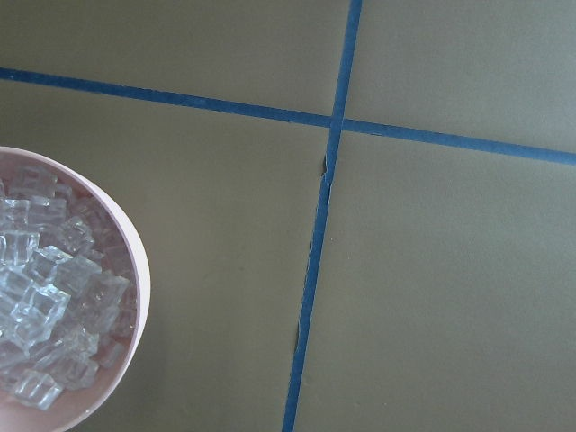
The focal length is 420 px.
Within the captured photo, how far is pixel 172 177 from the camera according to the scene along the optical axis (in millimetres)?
369

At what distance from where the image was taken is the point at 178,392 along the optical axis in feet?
1.23

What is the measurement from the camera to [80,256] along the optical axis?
31.7 centimetres

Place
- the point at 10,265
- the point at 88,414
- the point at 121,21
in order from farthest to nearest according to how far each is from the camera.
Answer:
the point at 121,21 → the point at 10,265 → the point at 88,414

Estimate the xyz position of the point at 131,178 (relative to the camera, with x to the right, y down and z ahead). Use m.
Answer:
(-0.139, -0.032, 0.369)

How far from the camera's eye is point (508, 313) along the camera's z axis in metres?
0.37

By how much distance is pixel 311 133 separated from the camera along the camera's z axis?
366 mm

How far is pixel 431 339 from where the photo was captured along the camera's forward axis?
0.37 metres

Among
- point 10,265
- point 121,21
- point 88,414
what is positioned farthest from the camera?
point 121,21

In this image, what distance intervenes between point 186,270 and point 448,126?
0.864 ft

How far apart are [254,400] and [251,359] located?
0.04 metres

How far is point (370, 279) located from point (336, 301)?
0.04 m

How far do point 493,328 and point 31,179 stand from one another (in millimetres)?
401

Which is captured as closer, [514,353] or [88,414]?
[88,414]

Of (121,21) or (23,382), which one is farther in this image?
(121,21)

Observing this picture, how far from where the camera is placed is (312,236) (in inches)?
14.51

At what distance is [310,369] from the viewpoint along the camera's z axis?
1.223ft

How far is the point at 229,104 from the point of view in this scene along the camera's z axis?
0.37m

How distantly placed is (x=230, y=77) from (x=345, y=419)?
0.32 m

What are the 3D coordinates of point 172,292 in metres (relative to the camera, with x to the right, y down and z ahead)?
(-0.104, 0.069, 0.372)

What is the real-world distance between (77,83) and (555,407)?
515mm

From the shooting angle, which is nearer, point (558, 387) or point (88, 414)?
point (88, 414)

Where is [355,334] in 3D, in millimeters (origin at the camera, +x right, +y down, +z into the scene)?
(60, 107, 371)
